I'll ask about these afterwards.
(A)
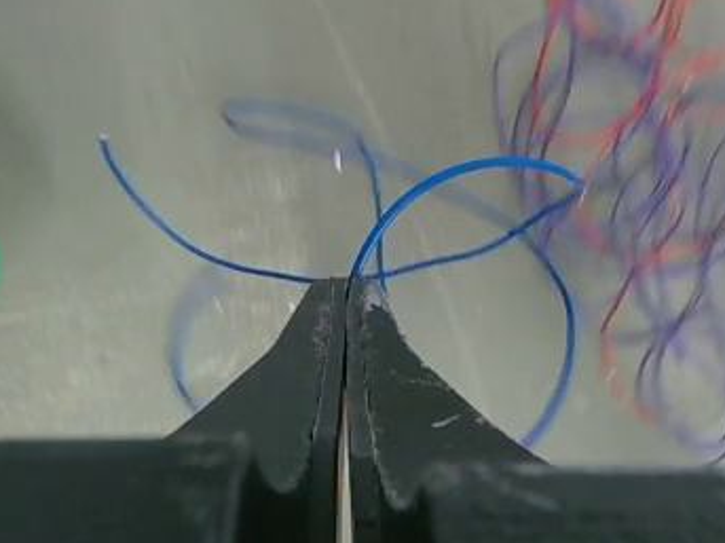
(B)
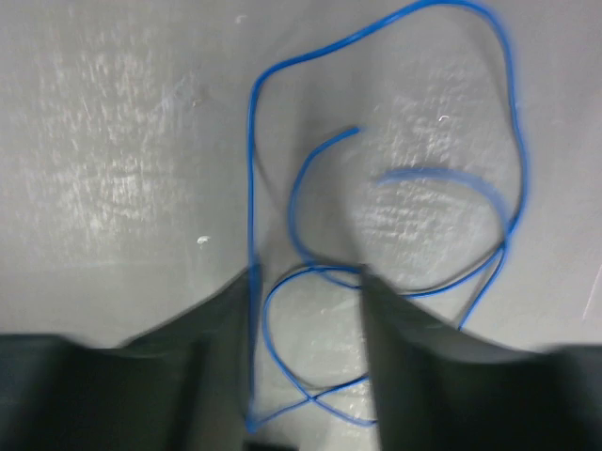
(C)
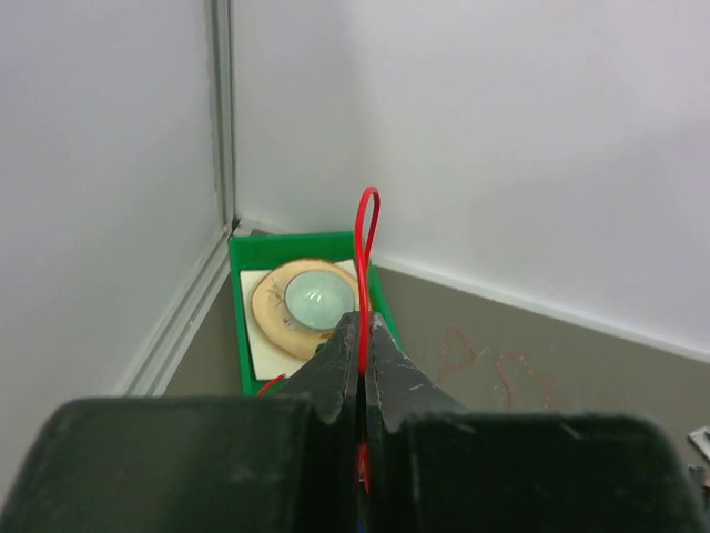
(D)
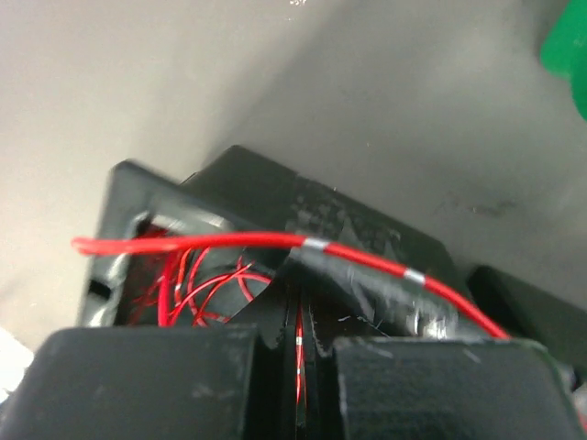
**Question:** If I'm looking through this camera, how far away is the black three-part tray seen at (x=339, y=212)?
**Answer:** 130 millimetres

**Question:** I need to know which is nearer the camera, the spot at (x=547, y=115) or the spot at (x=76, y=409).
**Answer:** the spot at (x=76, y=409)

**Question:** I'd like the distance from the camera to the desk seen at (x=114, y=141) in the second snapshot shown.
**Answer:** 126 millimetres

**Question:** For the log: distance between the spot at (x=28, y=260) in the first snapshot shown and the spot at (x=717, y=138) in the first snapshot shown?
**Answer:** 369 millimetres

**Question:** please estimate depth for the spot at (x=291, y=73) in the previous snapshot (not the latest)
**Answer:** 662 millimetres

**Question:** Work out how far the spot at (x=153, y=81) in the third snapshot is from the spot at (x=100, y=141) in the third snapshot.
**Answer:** 115 millimetres

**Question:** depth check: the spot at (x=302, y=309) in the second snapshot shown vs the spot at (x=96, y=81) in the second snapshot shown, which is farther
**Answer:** the spot at (x=302, y=309) in the second snapshot shown

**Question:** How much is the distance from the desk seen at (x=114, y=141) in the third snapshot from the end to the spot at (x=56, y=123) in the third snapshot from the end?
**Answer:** 19 millimetres

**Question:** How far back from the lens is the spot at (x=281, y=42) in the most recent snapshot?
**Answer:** 133 millimetres

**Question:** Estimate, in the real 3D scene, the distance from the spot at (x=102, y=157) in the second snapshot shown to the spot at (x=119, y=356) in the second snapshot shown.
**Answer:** 107 millimetres

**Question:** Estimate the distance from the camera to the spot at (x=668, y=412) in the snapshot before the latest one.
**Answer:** 785 millimetres

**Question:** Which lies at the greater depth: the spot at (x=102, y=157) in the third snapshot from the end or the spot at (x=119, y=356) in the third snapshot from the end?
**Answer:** the spot at (x=102, y=157) in the third snapshot from the end

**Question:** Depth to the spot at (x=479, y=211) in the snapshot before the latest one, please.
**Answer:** 773 millimetres

